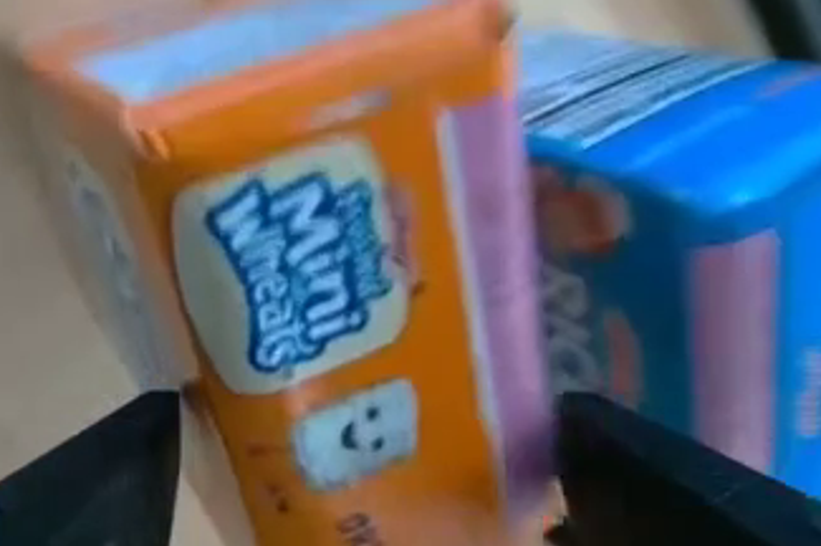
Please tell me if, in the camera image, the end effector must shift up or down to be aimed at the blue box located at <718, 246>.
up

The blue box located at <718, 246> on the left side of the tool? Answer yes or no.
no

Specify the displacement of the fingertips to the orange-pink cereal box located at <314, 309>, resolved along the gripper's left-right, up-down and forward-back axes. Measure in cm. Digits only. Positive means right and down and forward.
-0.9, -2.4, -1.6

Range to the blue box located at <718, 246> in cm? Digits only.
10.5

